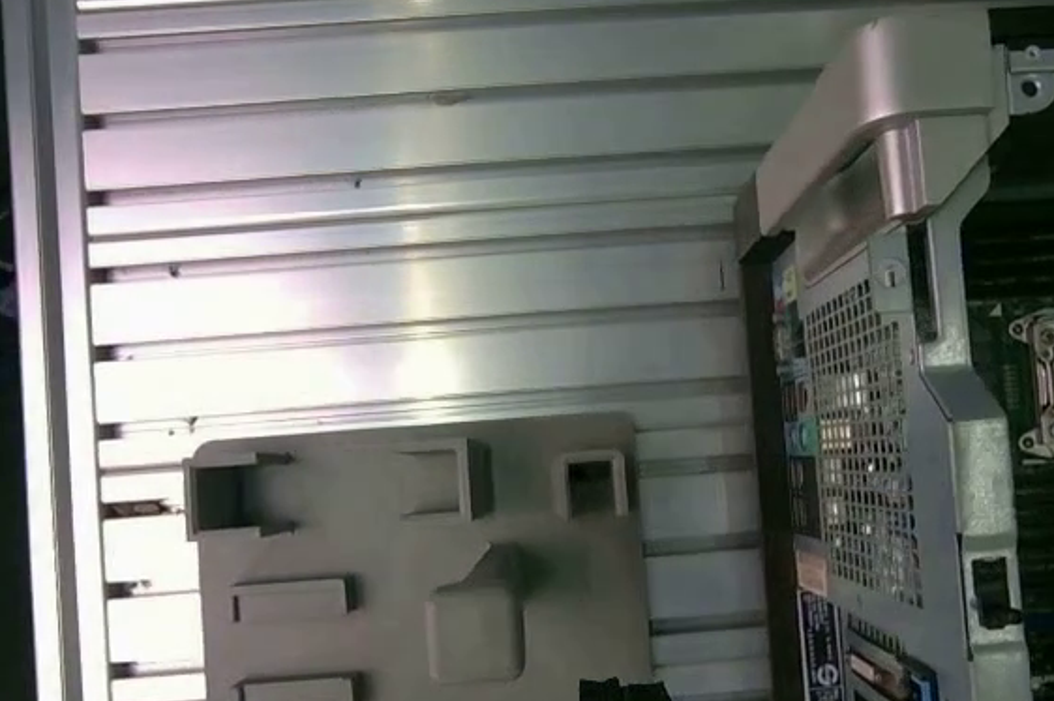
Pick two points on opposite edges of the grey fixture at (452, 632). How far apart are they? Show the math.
Physical size ≈ 21.8 cm
Endpoints: (204, 654), (649, 615)
Size in pixels = √((649 - 204)² + (654 - 615)²) = 447 px
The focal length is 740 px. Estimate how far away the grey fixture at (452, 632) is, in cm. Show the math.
Depth = focal length · physical size / size in pixels = 740 · 21.8 / 447 = 36.1 cm
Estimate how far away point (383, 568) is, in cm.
36.2
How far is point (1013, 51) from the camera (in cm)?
21.3
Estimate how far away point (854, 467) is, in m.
0.280
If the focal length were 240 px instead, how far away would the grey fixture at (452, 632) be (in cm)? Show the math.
Depth = focal length · physical size / size in pixels = 240 · 21.8 / 447 = 11.7 cm
